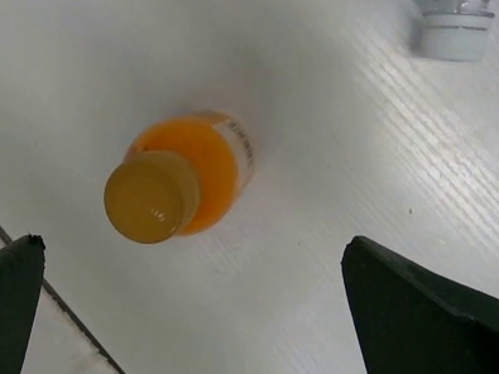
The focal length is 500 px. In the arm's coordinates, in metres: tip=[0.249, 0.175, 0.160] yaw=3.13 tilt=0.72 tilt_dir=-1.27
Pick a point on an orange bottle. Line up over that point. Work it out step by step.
Orange bottle: at (187, 168)
Going straight down, the gripper lands at: (267, 160)
Error right in the image ~ -0.023 m
Error up in the image ~ 0.011 m
Image right, in the arm's axes = (cos(yaw), sin(yaw)) = (cos(3.13), sin(3.13)) = (-1.000, 0.012)
Image up, in the arm's axes = (-sin(yaw), cos(yaw)) = (-0.012, -1.000)
Move = error right * image right + error up * image up = -0.023 * (-1.000, 0.012) + 0.011 * (-0.012, -1.000) = (0.023, -0.011) m
Target = tip + move = (0.249, 0.175) + (0.023, -0.011) = (0.272, 0.164) m
Distance to move = sqrt(0.023**2 + (-0.011)**2) = 0.025 m
Lined up already (within 0.02 m)? 0.025 >= 0.02, so no
